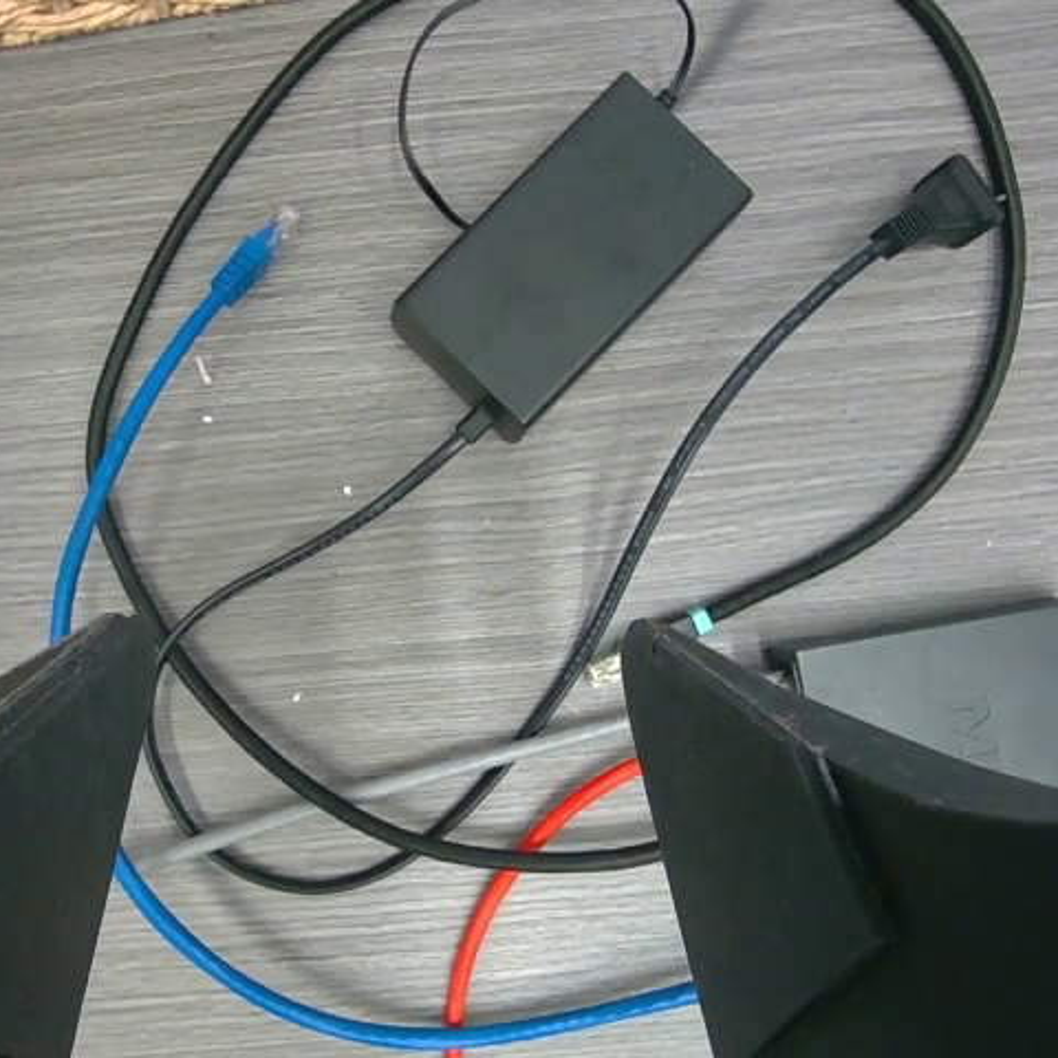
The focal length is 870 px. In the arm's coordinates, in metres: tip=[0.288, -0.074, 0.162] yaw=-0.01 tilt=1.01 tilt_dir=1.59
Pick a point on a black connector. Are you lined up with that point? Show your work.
Black connector: at (951, 210)
Spot straight below the gripper: (410, 644)
Gap right in the image ≈ 0.178 m
Gap up in the image ≈ 0.142 m
Image right, in the arm's axes = (cos(yaw), sin(yaw)) = (cos(-0.01), sin(-0.01)) = (1.000, -0.010)
Image up, in the arm's axes = (-sin(yaw), cos(yaw)) = (0.010, 1.000)
Move = gap right · image right + gap up · image up = 0.178 · (1.000, -0.010) + 0.142 · (0.010, 1.000) = (0.179, 0.140) m
New position = tip + move = (0.288, -0.074) + (0.179, 0.140) = (0.467, 0.066) m
Length of the move = √(0.179² + 0.140²) = 0.227 m
Lined up (within 0.02 m)? 0.227 ≥ 0.02, so no
